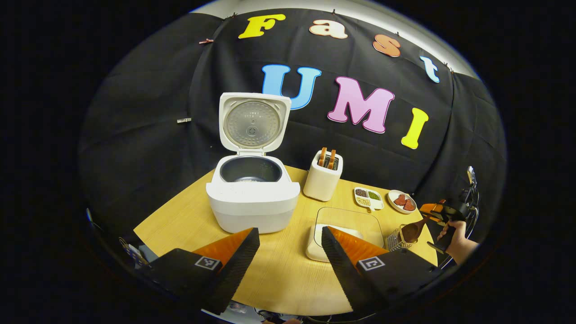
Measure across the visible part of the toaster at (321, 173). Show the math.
Real size ~ 12.1 cm
Edges: (309, 169), (339, 179)
Size in the image = sqrt((339 - 309)**2 + (179 - 169)**2) = 32 px
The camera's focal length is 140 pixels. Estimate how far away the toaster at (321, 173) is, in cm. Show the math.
Distance = focal length * real size / size in the image = 140 * 12.1 / 32 = 52.9 cm
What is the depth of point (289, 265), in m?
0.301
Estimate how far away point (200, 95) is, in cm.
69.2
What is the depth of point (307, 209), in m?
0.532
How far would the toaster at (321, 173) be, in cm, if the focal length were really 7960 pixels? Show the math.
Distance = focal length * real size / size in the image = 7960 * 12.1 / 32 = 3009.9 cm
